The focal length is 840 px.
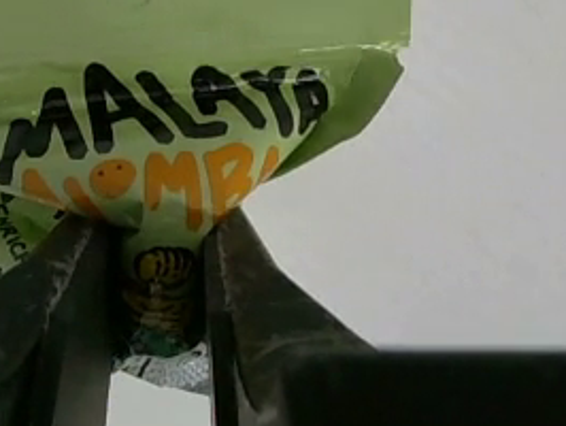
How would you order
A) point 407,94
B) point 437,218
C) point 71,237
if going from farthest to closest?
point 437,218 > point 407,94 > point 71,237

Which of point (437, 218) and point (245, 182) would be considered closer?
point (245, 182)

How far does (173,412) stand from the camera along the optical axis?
19.9 cm

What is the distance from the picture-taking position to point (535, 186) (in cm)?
24.3

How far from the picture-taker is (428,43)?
194 mm

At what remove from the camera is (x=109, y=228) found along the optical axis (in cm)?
12.9

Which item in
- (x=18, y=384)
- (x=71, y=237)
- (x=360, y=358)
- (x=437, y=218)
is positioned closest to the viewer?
(x=360, y=358)

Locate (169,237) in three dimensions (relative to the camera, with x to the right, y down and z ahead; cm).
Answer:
(-1.7, 0.4, 12.7)

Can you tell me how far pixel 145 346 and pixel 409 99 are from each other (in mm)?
96

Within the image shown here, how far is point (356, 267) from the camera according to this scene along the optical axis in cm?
21.4

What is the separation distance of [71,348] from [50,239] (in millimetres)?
31

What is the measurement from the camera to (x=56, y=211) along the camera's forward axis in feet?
0.457

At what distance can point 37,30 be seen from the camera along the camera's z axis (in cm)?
11.7

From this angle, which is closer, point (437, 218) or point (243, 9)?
point (243, 9)

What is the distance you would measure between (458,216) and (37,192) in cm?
13.5

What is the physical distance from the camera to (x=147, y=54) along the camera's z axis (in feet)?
0.394

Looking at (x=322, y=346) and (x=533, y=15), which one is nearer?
(x=322, y=346)

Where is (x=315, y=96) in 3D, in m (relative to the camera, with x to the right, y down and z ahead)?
(0.005, -0.018, 0.129)

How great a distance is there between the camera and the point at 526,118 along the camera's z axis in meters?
0.228

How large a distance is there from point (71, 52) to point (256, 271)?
4.3cm

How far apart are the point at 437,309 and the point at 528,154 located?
0.050m

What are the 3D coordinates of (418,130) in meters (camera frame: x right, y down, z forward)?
(0.032, -0.020, 0.205)

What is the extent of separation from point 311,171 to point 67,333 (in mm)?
108
